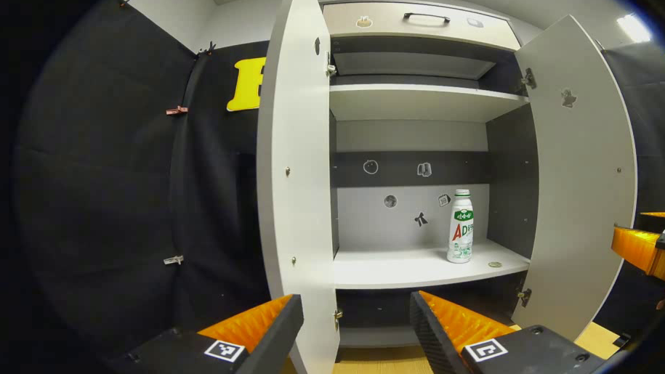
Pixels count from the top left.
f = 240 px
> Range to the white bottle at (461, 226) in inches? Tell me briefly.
Depth: 19.5 inches.
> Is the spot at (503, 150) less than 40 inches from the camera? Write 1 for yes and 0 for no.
1
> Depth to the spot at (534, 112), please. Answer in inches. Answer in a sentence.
Its depth is about 14.4 inches.
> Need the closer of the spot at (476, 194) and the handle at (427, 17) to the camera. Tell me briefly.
The handle at (427, 17).
